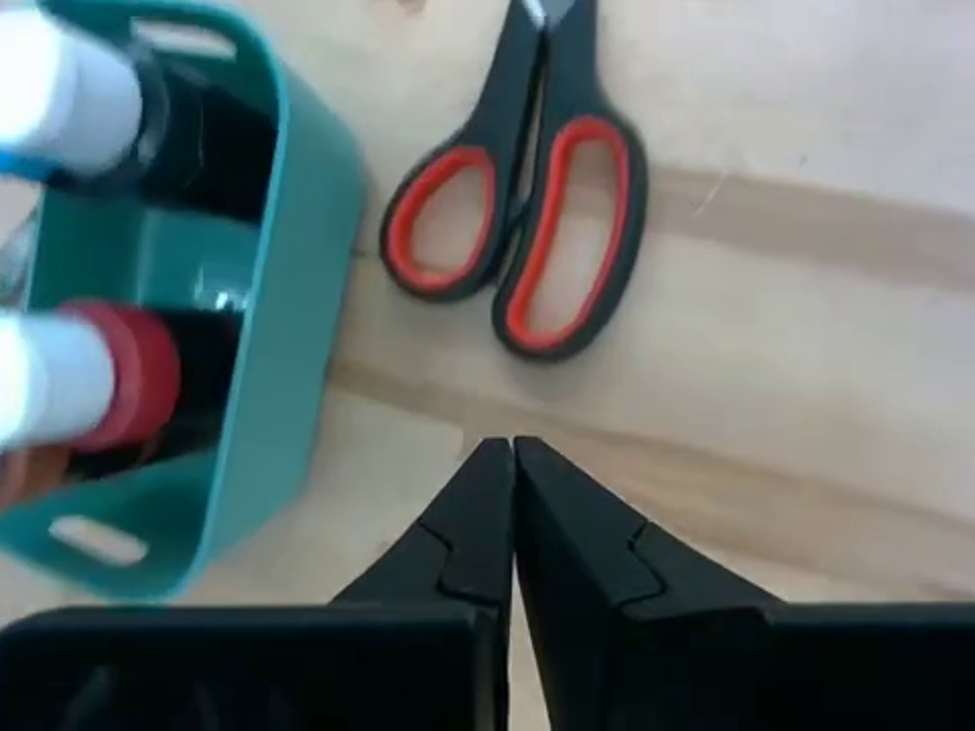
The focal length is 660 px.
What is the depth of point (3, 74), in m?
0.120
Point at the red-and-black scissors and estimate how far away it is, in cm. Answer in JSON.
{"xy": [565, 33], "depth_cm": 17.9}
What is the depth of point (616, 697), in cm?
6.1
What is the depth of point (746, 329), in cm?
17.5
